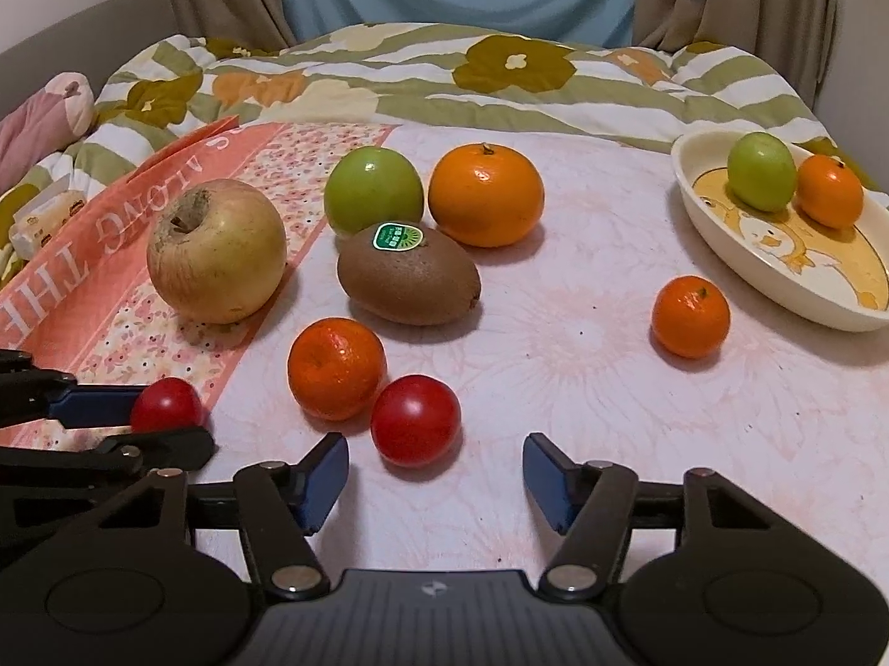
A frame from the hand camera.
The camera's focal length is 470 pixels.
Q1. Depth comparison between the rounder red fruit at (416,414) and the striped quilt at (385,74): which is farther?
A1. the striped quilt

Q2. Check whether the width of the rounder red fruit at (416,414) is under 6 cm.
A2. yep

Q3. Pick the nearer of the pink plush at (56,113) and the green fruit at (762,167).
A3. the green fruit

